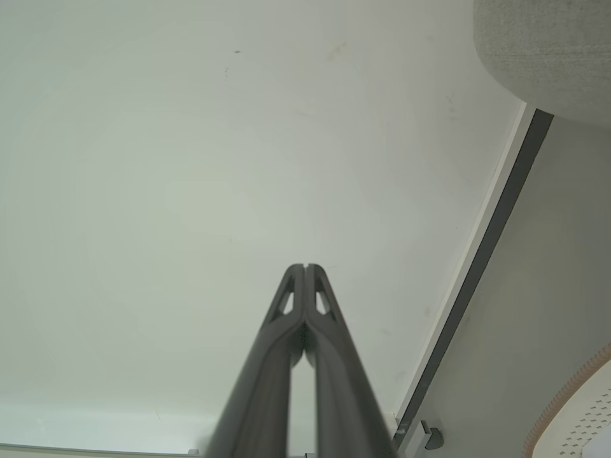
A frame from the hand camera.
<question>What is the depth value of pixel 530,280?
[A] 28.3 centimeters
[B] 60.8 centimeters
[C] 6.1 centimeters
[D] 13.1 centimeters</question>
<answer>[B] 60.8 centimeters</answer>
<question>So how far away from us is pixel 182,20 in this picture?
[A] 90.6 centimeters
[B] 50.2 centimeters</question>
<answer>[B] 50.2 centimeters</answer>
<question>How far away from the viewer does pixel 451,285 sit?
[A] 157.4 centimeters
[B] 76.7 centimeters</question>
<answer>[B] 76.7 centimeters</answer>
<question>Tell me the distance between the camera and pixel 578,287.
[A] 34.1 centimeters
[B] 50.2 centimeters</question>
<answer>[B] 50.2 centimeters</answer>
<question>200 centimeters: is pixel 90,275 farther than that from the camera?
[A] No
[B] Yes</question>
<answer>[A] No</answer>
<question>Can you measure pixel 417,62 to pixel 530,280?
[A] 47.2 centimeters
[B] 30.9 centimeters</question>
<answer>[A] 47.2 centimeters</answer>
<question>Report the depth value at pixel 417,62.
[A] 14.2 centimeters
[B] 27.8 centimeters
[C] 54.6 centimeters</question>
<answer>[C] 54.6 centimeters</answer>
<question>Estimate the distance that separates pixel 90,275 and pixel 578,287.
[A] 97.6 centimeters
[B] 332.7 centimeters
[C] 146.9 centimeters
[D] 221.1 centimeters</question>
<answer>[A] 97.6 centimeters</answer>
